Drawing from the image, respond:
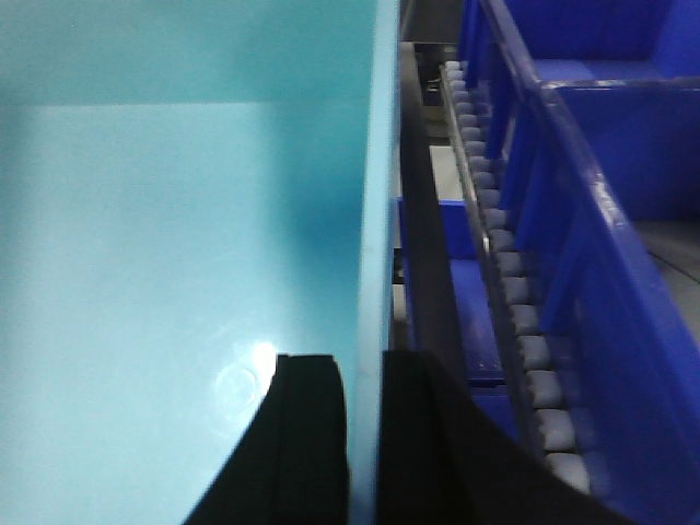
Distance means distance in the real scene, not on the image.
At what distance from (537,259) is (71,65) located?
43.3cm

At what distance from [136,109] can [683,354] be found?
27.0cm

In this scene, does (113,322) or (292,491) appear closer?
(292,491)

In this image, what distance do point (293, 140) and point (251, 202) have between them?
1.25 inches

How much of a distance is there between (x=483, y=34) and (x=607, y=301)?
407 mm

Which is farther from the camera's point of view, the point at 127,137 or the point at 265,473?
the point at 127,137

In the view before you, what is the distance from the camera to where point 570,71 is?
0.794 m

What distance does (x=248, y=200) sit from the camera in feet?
0.705

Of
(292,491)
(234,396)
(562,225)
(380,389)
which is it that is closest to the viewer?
(292,491)

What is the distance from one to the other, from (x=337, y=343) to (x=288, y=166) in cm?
7.3

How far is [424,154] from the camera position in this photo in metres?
0.556

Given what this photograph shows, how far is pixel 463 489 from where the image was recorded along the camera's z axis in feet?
0.228

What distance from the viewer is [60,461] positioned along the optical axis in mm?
198

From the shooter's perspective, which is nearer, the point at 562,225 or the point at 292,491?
the point at 292,491

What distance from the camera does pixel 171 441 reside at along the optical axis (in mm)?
200

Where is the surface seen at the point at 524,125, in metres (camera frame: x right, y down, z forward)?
(0.157, -0.109, 0.493)

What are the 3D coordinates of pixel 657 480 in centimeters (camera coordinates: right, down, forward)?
(16.6, 12.7, 29.5)

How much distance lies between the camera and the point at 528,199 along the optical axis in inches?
19.40

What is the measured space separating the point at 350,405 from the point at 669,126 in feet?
1.801

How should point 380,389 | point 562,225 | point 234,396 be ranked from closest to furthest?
point 380,389 < point 234,396 < point 562,225

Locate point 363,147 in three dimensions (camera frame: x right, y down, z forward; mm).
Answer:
(5, -42, 229)

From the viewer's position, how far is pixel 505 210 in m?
0.590

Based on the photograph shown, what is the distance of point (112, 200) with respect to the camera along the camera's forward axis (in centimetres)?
21.7
